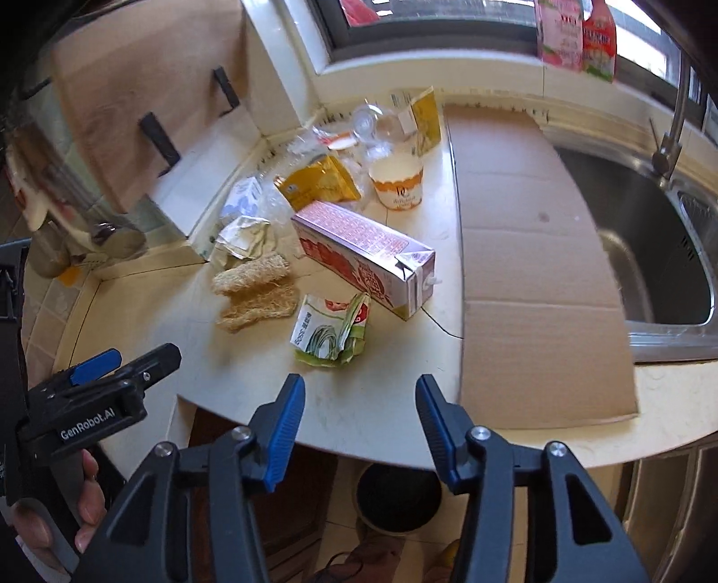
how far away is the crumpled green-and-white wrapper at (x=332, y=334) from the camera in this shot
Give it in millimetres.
233 mm
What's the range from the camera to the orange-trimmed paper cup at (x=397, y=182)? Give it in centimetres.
25.3 cm
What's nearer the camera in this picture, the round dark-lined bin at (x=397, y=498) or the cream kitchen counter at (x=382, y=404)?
The cream kitchen counter
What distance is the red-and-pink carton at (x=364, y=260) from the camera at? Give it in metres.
0.203 m
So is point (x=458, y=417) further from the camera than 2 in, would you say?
Yes
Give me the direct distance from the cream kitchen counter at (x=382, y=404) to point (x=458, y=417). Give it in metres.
0.118 m
